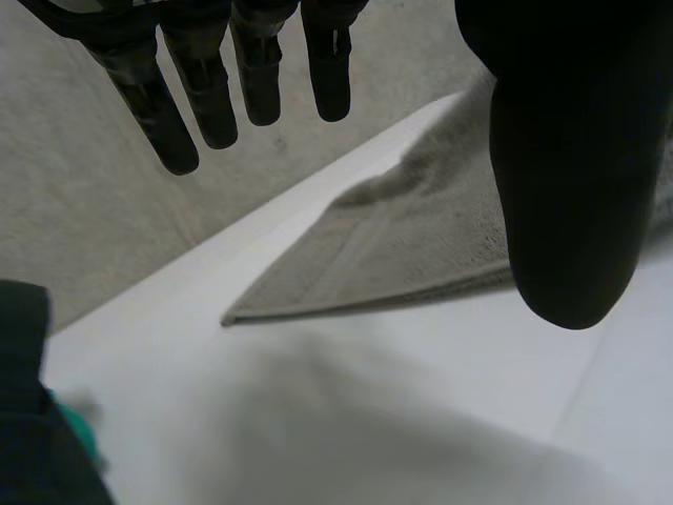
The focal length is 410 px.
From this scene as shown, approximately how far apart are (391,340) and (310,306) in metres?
0.079

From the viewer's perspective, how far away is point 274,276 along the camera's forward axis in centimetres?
34.3

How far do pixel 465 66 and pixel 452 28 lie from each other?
0.305ft

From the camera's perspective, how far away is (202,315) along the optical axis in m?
0.334

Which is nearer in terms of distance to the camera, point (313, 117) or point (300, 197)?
point (300, 197)

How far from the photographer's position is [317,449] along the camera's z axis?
0.161 m

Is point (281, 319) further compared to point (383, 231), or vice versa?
point (383, 231)

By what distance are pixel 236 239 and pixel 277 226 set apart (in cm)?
6.8

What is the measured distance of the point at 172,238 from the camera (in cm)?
58.4

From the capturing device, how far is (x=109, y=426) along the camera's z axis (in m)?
0.238

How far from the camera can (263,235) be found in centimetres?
48.3

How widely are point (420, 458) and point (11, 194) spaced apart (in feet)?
1.753

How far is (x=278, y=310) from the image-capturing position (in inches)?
11.09

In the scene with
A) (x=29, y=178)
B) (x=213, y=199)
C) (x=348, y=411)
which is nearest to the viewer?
(x=348, y=411)

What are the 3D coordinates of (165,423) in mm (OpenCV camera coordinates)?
(-91, 89, 218)

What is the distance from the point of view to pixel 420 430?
15.0cm

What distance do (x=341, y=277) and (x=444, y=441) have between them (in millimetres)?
159

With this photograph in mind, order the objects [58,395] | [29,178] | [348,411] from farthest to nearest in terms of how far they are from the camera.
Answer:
[29,178], [58,395], [348,411]

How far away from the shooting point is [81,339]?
423 millimetres

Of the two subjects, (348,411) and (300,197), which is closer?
(348,411)

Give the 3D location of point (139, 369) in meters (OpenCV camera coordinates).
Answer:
(-0.140, 0.081, 0.290)

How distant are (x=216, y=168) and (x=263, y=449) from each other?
0.519m

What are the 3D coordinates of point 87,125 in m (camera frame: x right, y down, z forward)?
(-0.312, -0.163, 0.512)
